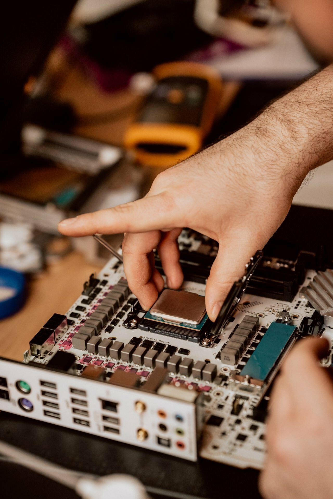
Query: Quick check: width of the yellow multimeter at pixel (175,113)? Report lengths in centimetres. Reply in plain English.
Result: Looks like 8 cm.
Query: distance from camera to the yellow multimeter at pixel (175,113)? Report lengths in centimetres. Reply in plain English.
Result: I'd estimate 97 cm.
